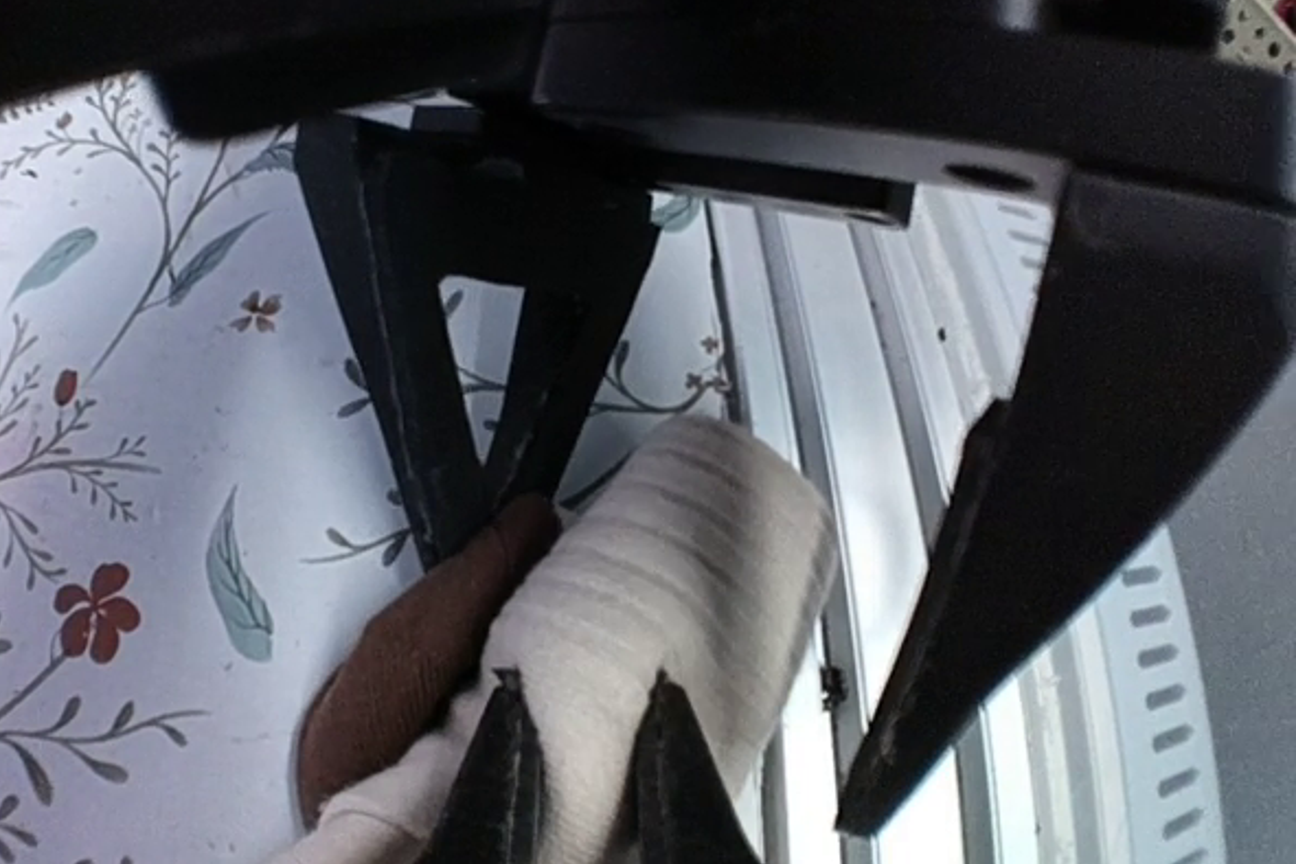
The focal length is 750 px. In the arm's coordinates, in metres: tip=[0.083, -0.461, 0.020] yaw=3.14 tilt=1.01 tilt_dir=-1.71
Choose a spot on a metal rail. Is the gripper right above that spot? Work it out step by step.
Metal rail: at (814, 373)
Spot straight below the gripper: (559, 726)
Gap right in the image ~ 0.058 m
Gap up in the image ~ 0.075 m
Image right, in the arm's axes = (cos(yaw), sin(yaw)) = (cos(3.14), sin(3.14)) = (-1.000, 0.002)
Image up, in the arm's axes = (-sin(yaw), cos(yaw)) = (-0.002, -1.000)
Move = gap right * image right + gap up * image up = 0.058 * (-1.000, 0.002) + 0.075 * (-0.002, -1.000) = (-0.058, -0.075) m
New position = tip + move = (0.083, -0.461) + (-0.058, -0.075) = (0.025, -0.536) m
Distance to move = sqrt((-0.058)**2 + (-0.075)**2) = 0.095 m
Lined up (within 0.02 m)? 0.095 >= 0.02, so no
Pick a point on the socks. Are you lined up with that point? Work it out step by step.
Socks: at (661, 560)
Spot straight below the gripper: (559, 726)
Gap right in the image ~ 0.007 m
Gap up in the image ~ 0.020 m
Image right, in the arm's axes = (cos(yaw), sin(yaw)) = (cos(3.14), sin(3.14)) = (-1.000, 0.002)
Image up, in the arm's axes = (-sin(yaw), cos(yaw)) = (-0.002, -1.000)
Move = gap right * image right + gap up * image up = 0.007 * (-1.000, 0.002) + 0.020 * (-0.002, -1.000) = (-0.007, -0.020) m
New position = tip + move = (0.083, -0.461) + (-0.007, -0.020) = (0.076, -0.481) m
Distance to move = sqrt((-0.007)**2 + (-0.020)**2) = 0.021 m
Lined up (within 0.02 m)? 0.021 >= 0.02, so no
